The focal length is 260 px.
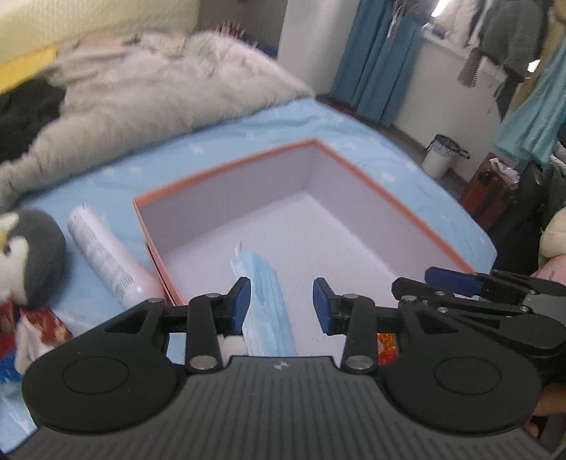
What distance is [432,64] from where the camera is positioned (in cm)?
154.6

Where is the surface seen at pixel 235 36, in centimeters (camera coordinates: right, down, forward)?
(-32.5, -127.1, 147.9)

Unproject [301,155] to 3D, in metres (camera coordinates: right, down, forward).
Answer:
(0.031, -0.108, 0.425)

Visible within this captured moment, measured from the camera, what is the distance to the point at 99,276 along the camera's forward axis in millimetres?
285

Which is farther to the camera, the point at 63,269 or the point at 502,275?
the point at 63,269

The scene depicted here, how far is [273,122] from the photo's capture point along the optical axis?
0.657 metres

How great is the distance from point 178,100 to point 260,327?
497 mm

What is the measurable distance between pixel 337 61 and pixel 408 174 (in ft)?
6.010

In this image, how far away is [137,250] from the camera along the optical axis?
35.3cm

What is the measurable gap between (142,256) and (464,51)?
2.078 metres

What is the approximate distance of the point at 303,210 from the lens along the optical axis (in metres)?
0.468

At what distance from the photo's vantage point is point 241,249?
15.51 inches

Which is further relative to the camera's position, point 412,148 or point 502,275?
point 412,148

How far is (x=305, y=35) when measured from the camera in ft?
5.089

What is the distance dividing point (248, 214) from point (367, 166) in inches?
13.30

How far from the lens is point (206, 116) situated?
0.555 metres

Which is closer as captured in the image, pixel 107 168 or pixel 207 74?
pixel 107 168
